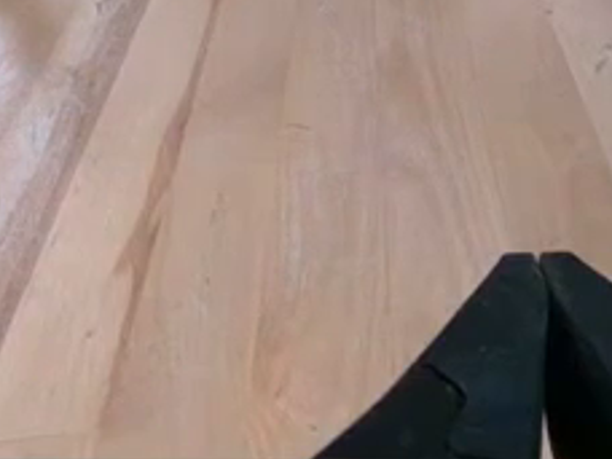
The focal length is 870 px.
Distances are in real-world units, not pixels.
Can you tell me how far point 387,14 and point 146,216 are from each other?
0.624 feet

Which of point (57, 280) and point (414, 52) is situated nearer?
point (57, 280)

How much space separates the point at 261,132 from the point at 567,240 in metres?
0.159

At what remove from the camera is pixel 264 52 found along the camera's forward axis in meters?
0.472

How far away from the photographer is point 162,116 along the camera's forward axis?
0.441 metres

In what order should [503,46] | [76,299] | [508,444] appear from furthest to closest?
[503,46], [76,299], [508,444]

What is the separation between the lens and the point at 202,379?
303 millimetres

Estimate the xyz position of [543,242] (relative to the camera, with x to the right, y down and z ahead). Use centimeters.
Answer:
(8.9, 0.5, 31.7)

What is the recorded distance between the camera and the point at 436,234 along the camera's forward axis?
1.096 feet

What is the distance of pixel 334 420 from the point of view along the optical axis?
0.915 ft

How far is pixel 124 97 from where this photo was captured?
46.3 cm

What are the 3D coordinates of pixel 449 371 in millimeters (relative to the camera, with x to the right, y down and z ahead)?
(12, 12, 73)

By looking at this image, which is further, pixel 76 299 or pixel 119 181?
pixel 119 181

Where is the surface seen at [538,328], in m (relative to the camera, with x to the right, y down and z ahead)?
(0.022, 0.009, 0.081)

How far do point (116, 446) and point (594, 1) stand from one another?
1.080 feet

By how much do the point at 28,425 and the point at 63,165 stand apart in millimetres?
153

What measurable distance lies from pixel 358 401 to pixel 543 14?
26.3cm

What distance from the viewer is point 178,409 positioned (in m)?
0.296

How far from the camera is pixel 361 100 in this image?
1.371 ft

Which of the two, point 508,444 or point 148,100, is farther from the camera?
point 148,100

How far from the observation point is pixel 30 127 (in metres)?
0.456

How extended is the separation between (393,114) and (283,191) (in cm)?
6.9

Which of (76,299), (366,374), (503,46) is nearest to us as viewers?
(366,374)
